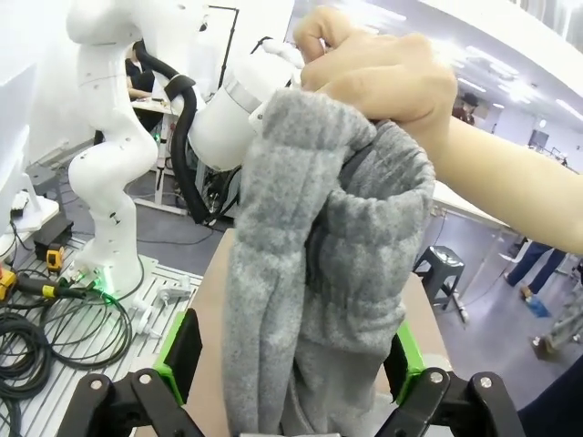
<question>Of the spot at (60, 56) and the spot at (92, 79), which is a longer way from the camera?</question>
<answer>The spot at (60, 56)</answer>
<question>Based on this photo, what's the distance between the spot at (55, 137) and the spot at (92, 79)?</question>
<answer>Approximately 2.98 m</answer>
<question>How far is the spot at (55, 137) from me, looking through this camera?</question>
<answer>Approximately 2.66 m</answer>
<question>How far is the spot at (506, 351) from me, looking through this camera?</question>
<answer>Approximately 2.01 m</answer>
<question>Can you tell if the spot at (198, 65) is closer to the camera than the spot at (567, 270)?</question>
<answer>Yes</answer>
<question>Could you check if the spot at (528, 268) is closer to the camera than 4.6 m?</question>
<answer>Yes</answer>
